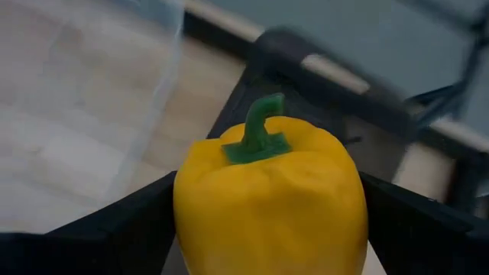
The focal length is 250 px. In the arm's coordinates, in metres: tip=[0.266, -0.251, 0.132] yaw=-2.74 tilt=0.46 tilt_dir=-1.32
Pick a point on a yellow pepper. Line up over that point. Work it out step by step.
Yellow pepper: at (272, 199)
Going straight down, the gripper lands at: (271, 181)
Error right in the image: about -0.006 m
Error up in the image: about -0.002 m
Image right, in the arm's axes = (cos(yaw), sin(yaw)) = (cos(-2.74), sin(-2.74)) = (-0.920, -0.391)
Image up, in the arm's axes = (-sin(yaw), cos(yaw)) = (0.391, -0.920)
Move = error right * image right + error up * image up = -0.006 * (-0.920, -0.391) + (-0.002) * (0.391, -0.920) = (0.005, 0.004) m
Target = tip + move = (0.266, -0.251) + (0.005, 0.004) = (0.271, -0.247) m
Distance to move = sqrt(0.005^2 + 0.004^2) = 0.006 m
Already lined up (within 0.02 m)? 0.006 < 0.02, so yes
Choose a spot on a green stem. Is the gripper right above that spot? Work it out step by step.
Green stem: at (260, 131)
Going straight down, the gripper lands at: (271, 181)
Error right in the image: about -0.008 m
Error up in the image: about 0.020 m
Image right, in the arm's axes = (cos(yaw), sin(yaw)) = (cos(-2.74), sin(-2.74)) = (-0.920, -0.391)
Image up, in the arm's axes = (-sin(yaw), cos(yaw)) = (0.391, -0.920)
Move = error right * image right + error up * image up = -0.008 * (-0.920, -0.391) + 0.020 * (0.391, -0.920) = (0.015, -0.015) m
Target = tip + move = (0.266, -0.251) + (0.015, -0.015) = (0.281, -0.266) m
Distance to move = sqrt(0.015^2 + (-0.015)^2) = 0.021 m
Lined up (within 0.02 m)? 0.021 >= 0.02, so no
